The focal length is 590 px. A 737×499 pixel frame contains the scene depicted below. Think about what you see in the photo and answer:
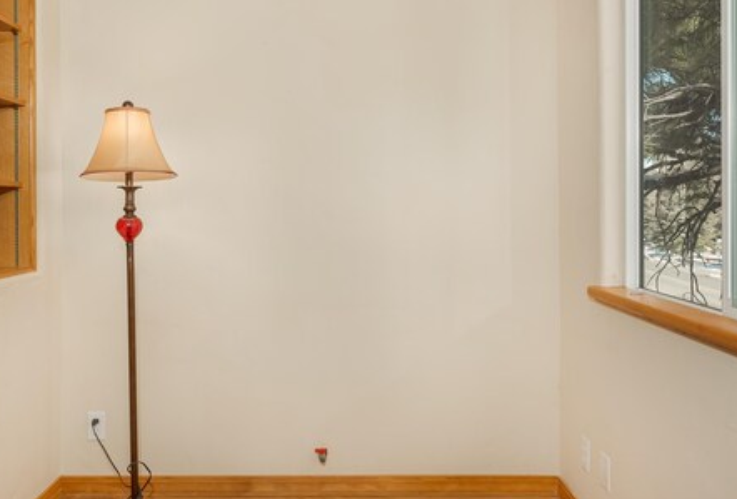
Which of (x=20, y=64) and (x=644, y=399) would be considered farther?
(x=20, y=64)

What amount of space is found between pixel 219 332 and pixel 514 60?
1799 mm

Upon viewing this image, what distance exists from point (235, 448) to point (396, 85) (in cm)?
177

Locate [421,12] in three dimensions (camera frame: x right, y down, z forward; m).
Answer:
(0.24, -1.06, 2.57)

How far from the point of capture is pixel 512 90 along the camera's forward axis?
2.60 meters

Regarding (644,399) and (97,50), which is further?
(97,50)

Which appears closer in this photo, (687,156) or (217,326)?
(687,156)

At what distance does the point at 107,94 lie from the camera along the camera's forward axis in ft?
8.54

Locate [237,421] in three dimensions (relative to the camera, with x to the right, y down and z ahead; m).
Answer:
(-0.59, 0.77, 2.68)

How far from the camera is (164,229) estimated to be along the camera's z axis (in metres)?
2.64

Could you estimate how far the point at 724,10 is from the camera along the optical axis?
1545 millimetres

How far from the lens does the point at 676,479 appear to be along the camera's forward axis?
1.74 meters

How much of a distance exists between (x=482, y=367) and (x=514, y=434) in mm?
332

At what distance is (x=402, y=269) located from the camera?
2.65 metres

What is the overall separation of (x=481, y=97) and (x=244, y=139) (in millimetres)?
1076

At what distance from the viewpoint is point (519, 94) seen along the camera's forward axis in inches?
102

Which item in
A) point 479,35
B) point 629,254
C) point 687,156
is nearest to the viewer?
point 687,156

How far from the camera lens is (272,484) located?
2677 mm

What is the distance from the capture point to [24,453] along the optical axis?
7.85 ft

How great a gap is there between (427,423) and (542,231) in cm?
101

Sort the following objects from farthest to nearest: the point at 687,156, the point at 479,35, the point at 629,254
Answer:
the point at 479,35 > the point at 629,254 > the point at 687,156

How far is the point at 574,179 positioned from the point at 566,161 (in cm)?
13

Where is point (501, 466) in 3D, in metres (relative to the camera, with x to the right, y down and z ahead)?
(0.60, 0.97, 2.68)
